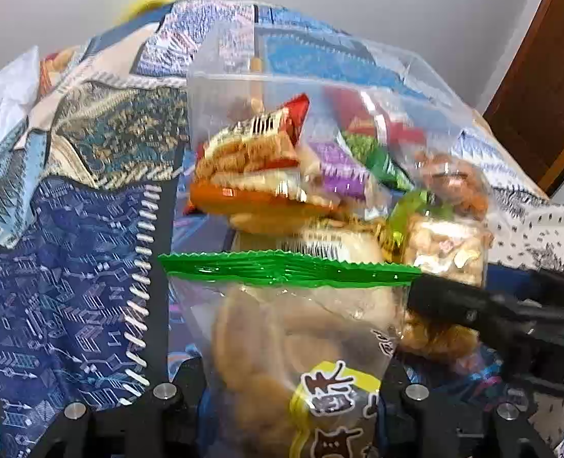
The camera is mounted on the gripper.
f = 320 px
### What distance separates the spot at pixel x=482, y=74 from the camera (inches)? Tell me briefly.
The spot at pixel x=482, y=74 is at a depth of 64.1 in.

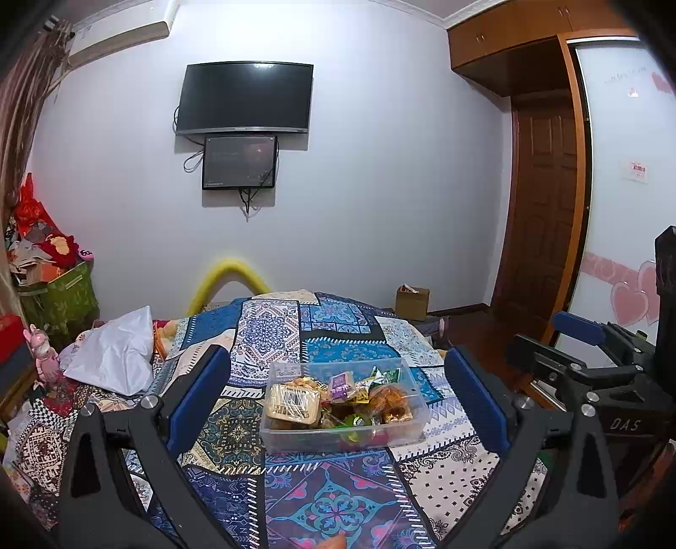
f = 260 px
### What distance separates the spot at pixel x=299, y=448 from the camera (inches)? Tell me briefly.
The spot at pixel x=299, y=448 is at a depth of 12.8 in.

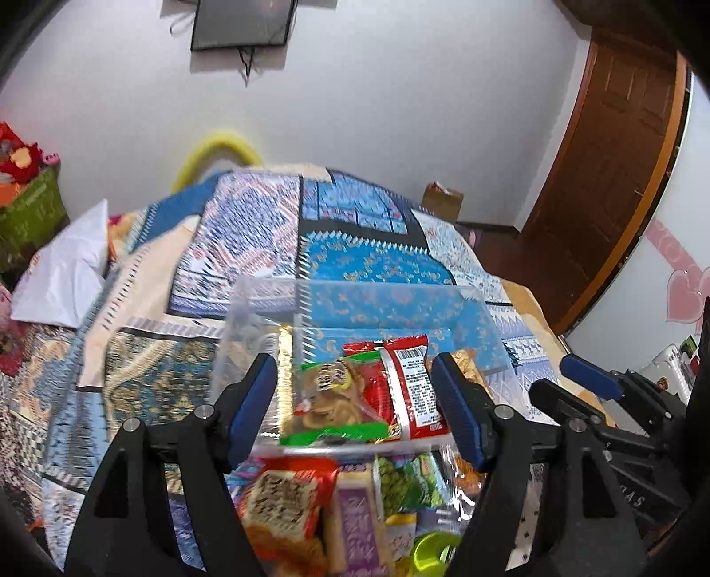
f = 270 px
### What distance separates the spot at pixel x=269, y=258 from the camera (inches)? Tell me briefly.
The spot at pixel x=269, y=258 is at a depth of 14.6 in.

